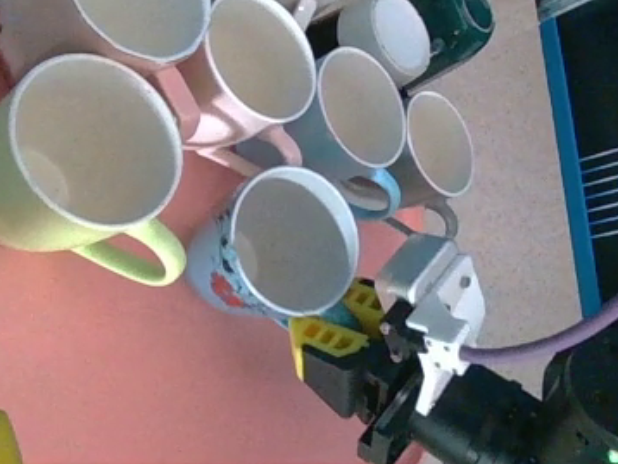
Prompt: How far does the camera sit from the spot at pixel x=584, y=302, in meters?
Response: 0.83 m

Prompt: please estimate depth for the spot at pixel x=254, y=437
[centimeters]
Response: 45 cm

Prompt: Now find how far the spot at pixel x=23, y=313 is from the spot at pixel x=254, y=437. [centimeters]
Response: 17 cm

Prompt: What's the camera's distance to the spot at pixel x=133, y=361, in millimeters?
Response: 405 mm

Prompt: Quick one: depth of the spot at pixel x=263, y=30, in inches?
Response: 16 in

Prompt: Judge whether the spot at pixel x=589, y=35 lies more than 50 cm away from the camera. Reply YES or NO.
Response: YES

